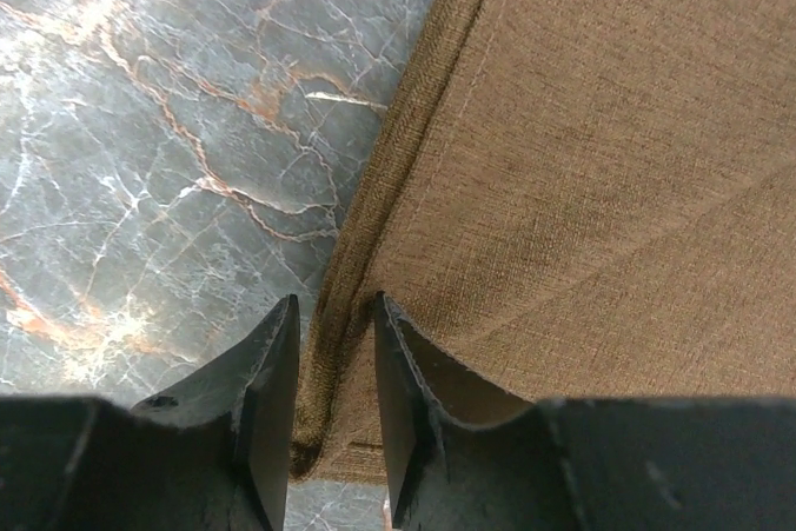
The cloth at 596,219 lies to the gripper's right.
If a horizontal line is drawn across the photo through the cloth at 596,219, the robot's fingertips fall below it.
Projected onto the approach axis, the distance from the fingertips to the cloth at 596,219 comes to 3.7 centimeters.
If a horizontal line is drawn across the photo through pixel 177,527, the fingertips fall above it.
